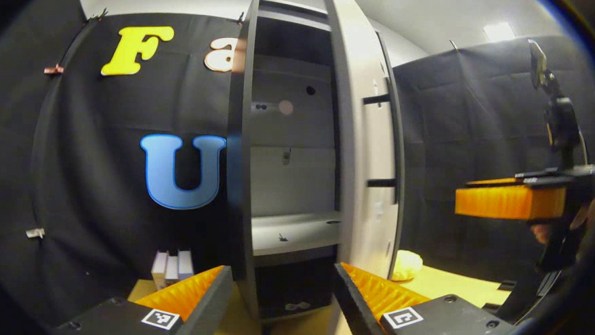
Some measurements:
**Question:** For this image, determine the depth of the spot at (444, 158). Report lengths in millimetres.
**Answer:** 1028 mm

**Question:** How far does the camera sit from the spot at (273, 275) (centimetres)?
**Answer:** 58.7 cm

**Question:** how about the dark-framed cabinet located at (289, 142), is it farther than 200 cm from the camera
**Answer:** no

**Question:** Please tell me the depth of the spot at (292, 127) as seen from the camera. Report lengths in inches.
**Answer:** 27.9 in

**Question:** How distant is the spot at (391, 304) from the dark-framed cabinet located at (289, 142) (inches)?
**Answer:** 25.5 in

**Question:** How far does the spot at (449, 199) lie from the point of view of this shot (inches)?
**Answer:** 38.7 in

